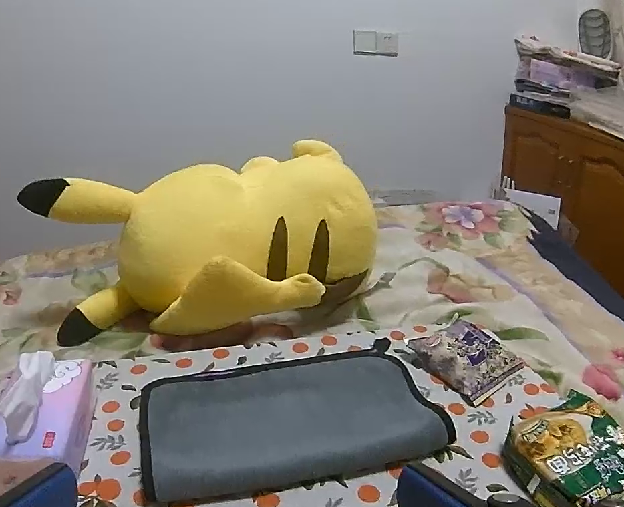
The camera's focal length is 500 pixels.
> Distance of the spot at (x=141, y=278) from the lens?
2.2 ft
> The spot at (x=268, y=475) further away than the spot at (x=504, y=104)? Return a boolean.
false
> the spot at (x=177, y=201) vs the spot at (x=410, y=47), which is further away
the spot at (x=410, y=47)
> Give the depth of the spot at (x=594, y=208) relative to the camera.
5.0 ft
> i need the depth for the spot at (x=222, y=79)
5.4 ft
